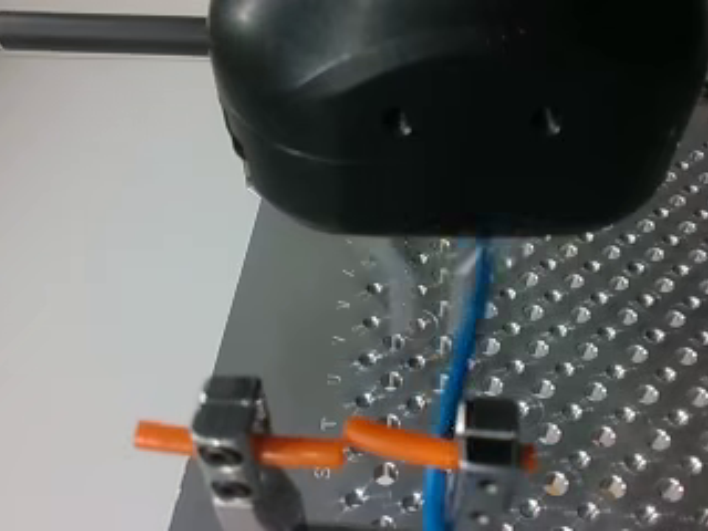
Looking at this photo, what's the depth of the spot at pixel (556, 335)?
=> 11 inches
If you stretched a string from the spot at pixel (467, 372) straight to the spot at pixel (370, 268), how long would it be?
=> 3 inches
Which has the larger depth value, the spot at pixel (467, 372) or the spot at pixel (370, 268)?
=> the spot at pixel (370, 268)
